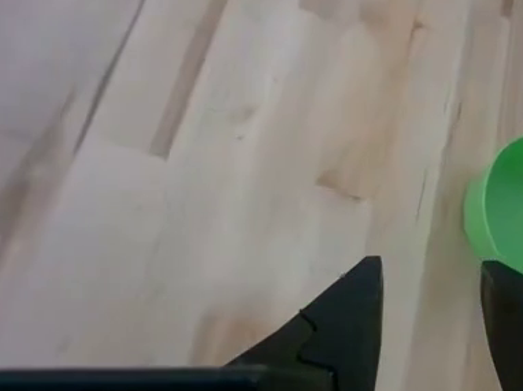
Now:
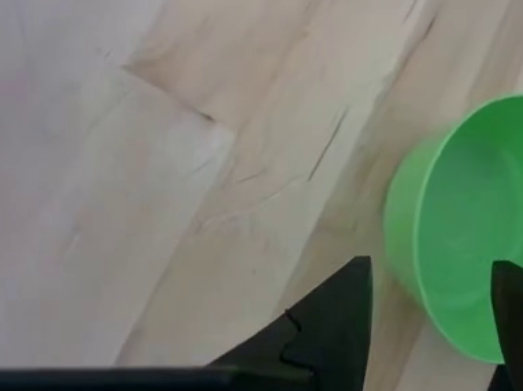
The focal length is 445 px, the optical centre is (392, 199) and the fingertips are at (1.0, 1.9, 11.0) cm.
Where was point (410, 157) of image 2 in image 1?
[470, 192]
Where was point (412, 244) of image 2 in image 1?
[492, 247]
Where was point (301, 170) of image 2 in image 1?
[410, 214]
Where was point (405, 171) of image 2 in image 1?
[470, 200]
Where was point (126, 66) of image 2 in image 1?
[316, 182]
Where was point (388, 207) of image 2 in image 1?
[466, 225]
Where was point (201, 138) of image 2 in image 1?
[356, 211]
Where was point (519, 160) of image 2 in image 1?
out of view
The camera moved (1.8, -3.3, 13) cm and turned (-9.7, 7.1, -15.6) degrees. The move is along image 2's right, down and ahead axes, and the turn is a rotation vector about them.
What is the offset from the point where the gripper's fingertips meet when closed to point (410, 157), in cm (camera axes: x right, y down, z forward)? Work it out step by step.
Match in image 1: (470, 192)
Lens distortion: small
Corrected for the turn = (470, 192) rotated by (9.7, -7.1, 15.6) degrees = (425, 131)
Disparity in y = 131 − 157 = -26 px
Pixels from centre = 131 − 199 = -68 px
Depth = (focal length × move down − pixels from centre × move ahead) / disparity = (445 × (-3.3) − (-68) × 13) / (-26) = (-1468.5 − (-884)) / (-26) = -584.5 / (-26) = 22.5 cm
Right of the camera = (x − centre x) × depth / focal length = (410 − 392) × 22.5 / 445 = 0.9 cm
Down from the camera = (y − centre y) × depth / focal length = (157 − 199) × 22.5 / 445 = -2.1 cm
From the fingertips = (right, down, depth) − fingertips = (0.9, -2.1, 22.5) − (1.0, 1.9, 11.0) = (-0.1, -4.0, 11.5) cm
Is that point where the fingertips would close? no
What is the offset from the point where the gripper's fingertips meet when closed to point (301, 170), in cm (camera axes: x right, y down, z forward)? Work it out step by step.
Match in image 1: (410, 214)
Lens distortion: small
Corrected for the turn = (410, 214) rotated by (9.7, -7.1, 15.6) degrees = (361, 136)
Disparity in x = 361 − 301 = 60 px
Pixels from centre = 361 − 392 = -31 px
Depth = (focal length × move right − pixels from centre × move ahead) / disparity = (445 × 1.8 − (-31) × 13) / 60 = (801 − (-403)) / 60 = 1204 / 60 = 20.1 cm
Right of the camera = (x − centre x) × depth / focal length = (301 − 392) × 20.1 / 445 = -4.1 cm
Down from the camera = (y − centre y) × depth / focal length = (170 − 199) × 20.1 / 445 = -1.3 cm
From the fingertips = (right, down, depth) − fingertips = (-4.1, -1.3, 20.1) − (1.0, 1.9, 11.0) = (-5.1, -3.2, 9.1) cm
Is that point where the fingertips would close? no
